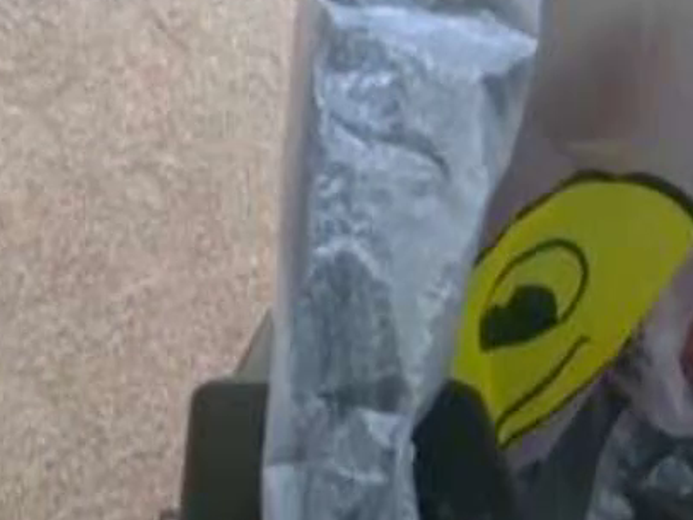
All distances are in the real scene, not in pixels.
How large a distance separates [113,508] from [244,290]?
84 mm

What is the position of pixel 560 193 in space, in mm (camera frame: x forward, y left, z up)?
(147, -36, 8)

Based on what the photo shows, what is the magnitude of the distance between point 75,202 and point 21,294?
3.6cm

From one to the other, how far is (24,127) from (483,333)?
24.5 centimetres

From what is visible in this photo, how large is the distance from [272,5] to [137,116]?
0.071m

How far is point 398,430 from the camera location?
0.095 meters

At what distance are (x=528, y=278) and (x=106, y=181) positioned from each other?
22.7cm

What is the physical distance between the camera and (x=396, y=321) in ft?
0.316

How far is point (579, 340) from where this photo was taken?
168 millimetres

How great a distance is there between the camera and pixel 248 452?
113 millimetres

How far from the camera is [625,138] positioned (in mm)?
142

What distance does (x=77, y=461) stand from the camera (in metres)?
0.307

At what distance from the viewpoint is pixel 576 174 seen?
5.70 inches

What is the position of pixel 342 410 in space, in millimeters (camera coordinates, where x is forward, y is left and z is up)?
(95, 1, -13)

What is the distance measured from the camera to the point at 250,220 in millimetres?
344

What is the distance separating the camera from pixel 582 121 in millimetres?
140

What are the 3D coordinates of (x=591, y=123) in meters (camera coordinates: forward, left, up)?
(0.140, -0.039, 0.016)
